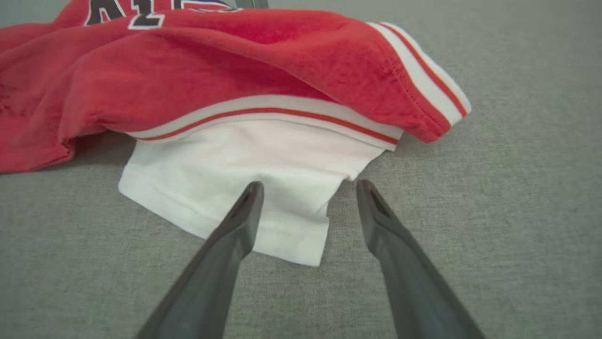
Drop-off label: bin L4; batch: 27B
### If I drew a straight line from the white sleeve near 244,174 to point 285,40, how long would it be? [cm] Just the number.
7.5

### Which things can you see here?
There is a red garment with white trim, some white fabric, two dark gripper fingers and a grey surface.

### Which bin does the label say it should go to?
Bin L4

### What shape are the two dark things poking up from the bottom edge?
Long and tapered

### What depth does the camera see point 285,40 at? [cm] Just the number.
12.4

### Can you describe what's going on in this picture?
A red garment with white trim and some lettering lies loosely across a grey surface, with white fabric showing from under it. Two dark gripper fingers reach in from the bottom, on either side of the white fabric's lower corner.

